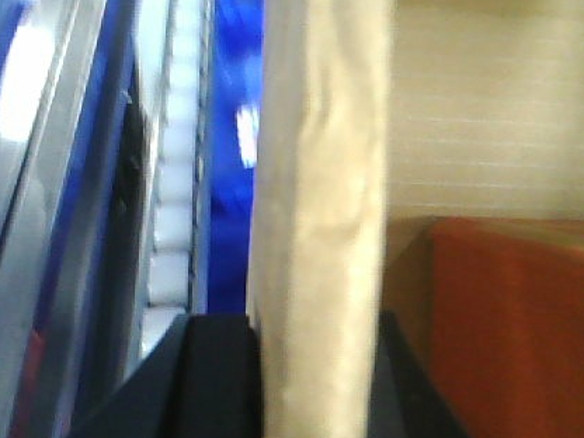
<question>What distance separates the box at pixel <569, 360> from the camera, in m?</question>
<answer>Roughly 0.194 m.</answer>
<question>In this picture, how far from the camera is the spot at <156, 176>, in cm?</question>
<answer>Roughly 44.9 cm.</answer>
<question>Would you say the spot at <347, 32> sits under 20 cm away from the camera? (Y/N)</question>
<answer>Y.</answer>
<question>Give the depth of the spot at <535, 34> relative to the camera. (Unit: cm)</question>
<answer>Roughly 27.5 cm.</answer>
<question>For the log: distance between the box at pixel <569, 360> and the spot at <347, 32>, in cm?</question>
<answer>Roughly 14.6 cm.</answer>
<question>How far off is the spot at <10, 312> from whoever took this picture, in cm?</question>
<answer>Roughly 36.2 cm.</answer>
